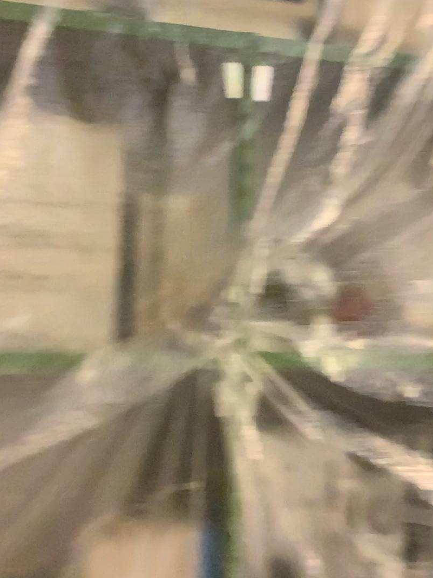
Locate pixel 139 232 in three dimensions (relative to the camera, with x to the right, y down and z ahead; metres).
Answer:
(-0.16, -0.12, 1.74)

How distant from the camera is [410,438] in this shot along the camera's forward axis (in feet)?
5.98

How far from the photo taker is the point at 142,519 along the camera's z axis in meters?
2.02

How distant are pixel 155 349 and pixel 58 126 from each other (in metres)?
0.48

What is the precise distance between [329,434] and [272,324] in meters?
0.26

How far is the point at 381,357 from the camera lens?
1.86 meters

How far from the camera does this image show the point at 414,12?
6.44ft

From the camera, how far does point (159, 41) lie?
1684 millimetres

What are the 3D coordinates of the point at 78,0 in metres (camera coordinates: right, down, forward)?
(-0.28, -0.59, 1.75)

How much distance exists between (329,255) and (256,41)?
1.54ft

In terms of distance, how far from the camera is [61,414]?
1620mm

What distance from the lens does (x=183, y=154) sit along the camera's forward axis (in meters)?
1.73

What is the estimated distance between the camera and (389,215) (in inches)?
73.2

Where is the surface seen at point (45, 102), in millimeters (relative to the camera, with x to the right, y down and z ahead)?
(-324, -354, 1627)

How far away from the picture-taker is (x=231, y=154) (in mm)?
1744
